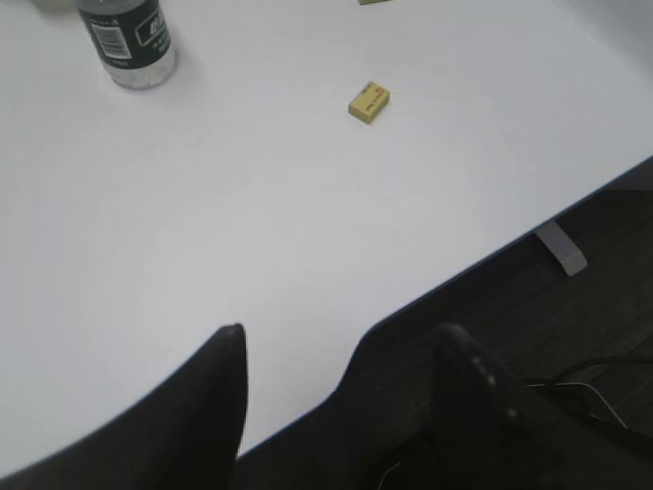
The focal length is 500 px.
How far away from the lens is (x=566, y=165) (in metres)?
0.392

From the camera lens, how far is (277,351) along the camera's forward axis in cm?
31.9

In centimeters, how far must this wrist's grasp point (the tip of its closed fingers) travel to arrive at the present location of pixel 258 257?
23.4

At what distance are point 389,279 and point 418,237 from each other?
4.0 cm

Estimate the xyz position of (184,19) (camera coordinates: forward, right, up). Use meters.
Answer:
(0.452, -0.127, 0.184)

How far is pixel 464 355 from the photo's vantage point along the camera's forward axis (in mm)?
99

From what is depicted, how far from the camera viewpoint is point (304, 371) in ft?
1.032

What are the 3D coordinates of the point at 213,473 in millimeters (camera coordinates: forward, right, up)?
(94, -21, -46)

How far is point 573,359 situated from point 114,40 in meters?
0.968

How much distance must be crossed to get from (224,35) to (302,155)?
14.5 cm

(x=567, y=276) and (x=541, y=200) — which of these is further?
(x=567, y=276)

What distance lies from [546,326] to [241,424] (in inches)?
40.15

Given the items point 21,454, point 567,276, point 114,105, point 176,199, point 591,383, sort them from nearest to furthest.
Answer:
point 21,454
point 176,199
point 114,105
point 591,383
point 567,276

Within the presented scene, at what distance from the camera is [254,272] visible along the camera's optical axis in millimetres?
343

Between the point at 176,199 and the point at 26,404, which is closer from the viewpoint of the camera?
the point at 26,404

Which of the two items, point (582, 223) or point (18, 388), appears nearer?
point (18, 388)

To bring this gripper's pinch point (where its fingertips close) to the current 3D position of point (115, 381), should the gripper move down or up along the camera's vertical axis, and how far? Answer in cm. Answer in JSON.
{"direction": "down", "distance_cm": 5.9}

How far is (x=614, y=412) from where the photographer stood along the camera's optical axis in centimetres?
89.4

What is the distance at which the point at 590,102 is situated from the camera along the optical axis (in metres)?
0.423

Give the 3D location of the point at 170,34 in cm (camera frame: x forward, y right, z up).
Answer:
(44.4, -13.6, 16.9)

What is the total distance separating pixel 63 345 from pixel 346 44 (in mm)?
324

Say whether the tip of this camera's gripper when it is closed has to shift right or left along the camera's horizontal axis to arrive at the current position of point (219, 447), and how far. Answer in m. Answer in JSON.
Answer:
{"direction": "left", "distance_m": 0.023}

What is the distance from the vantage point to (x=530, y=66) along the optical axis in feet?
1.441

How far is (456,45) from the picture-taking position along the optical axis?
449mm

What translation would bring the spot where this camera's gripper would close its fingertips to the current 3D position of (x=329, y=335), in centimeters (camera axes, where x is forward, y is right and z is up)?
(20.5, -0.1, -3.5)

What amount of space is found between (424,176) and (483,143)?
58 mm

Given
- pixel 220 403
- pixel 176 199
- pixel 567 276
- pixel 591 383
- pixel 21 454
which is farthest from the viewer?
pixel 567 276
